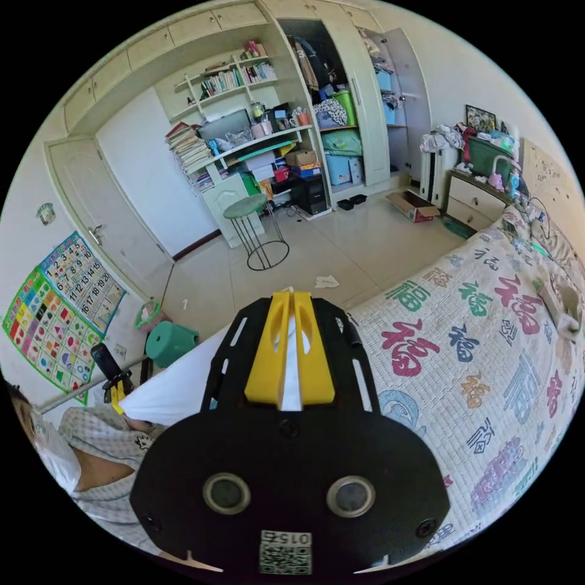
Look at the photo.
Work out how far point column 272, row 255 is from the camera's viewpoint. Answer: 148 centimeters.
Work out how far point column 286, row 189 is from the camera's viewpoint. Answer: 182 centimeters.
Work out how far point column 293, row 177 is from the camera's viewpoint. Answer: 160 centimeters.
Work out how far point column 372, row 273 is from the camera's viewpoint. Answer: 105 centimeters.
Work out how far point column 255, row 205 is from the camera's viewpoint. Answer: 108 centimeters.
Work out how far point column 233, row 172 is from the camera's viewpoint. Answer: 138 centimeters.
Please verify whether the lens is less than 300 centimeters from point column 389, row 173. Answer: Yes.
